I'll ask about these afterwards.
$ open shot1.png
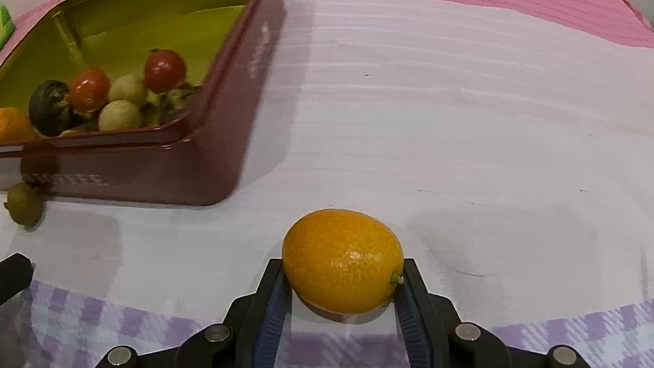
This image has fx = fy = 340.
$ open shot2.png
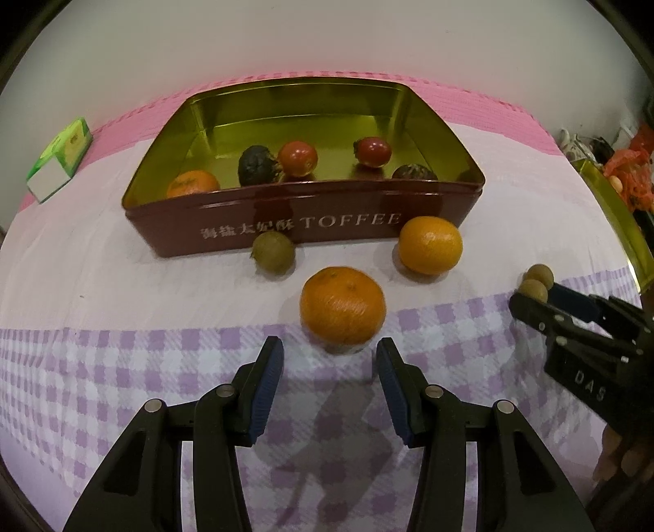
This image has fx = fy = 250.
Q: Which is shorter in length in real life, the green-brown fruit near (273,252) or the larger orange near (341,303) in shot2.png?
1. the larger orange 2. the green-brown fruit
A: 2. the green-brown fruit
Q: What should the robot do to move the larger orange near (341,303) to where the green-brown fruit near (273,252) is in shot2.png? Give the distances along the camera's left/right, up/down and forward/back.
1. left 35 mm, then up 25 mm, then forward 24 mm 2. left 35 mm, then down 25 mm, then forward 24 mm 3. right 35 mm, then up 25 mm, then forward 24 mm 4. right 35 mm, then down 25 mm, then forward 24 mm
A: 1. left 35 mm, then up 25 mm, then forward 24 mm
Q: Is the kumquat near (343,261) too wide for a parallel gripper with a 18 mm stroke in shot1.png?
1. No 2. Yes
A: 2. Yes
